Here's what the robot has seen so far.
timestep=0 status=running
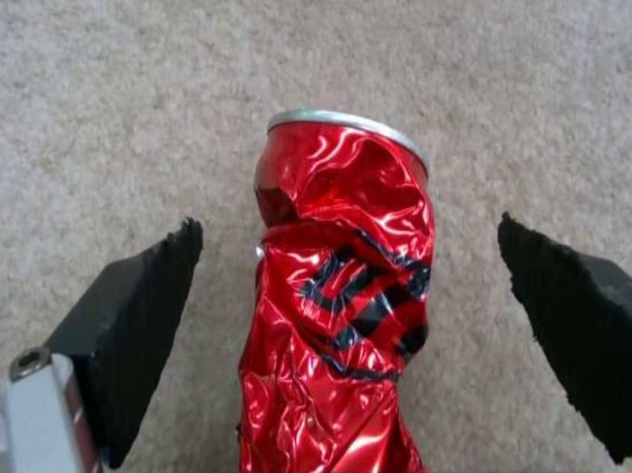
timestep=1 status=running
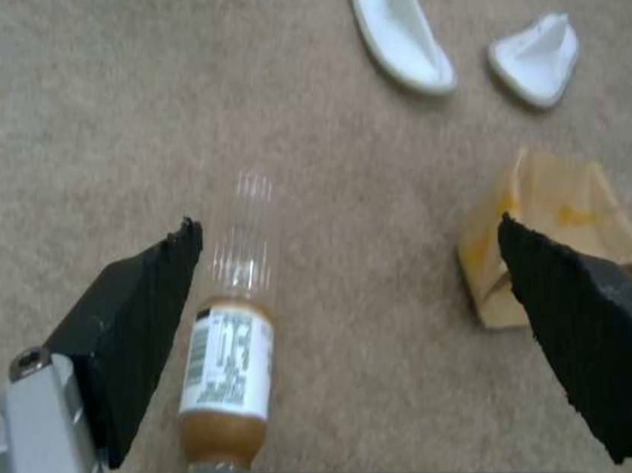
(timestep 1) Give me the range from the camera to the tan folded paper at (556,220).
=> 328 mm
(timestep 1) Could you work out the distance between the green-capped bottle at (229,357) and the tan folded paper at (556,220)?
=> 298 mm
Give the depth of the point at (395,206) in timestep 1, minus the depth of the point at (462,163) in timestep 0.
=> 200 mm
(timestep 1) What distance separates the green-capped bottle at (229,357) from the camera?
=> 215 mm
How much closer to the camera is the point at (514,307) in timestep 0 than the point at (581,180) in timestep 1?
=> 205 mm
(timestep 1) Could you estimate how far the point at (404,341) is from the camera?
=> 304 mm
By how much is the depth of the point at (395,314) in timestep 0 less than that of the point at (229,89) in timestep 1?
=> 278 mm
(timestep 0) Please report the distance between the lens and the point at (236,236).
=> 139 mm
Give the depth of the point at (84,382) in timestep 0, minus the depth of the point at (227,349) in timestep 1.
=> -147 mm
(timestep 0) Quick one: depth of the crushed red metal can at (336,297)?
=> 94 mm
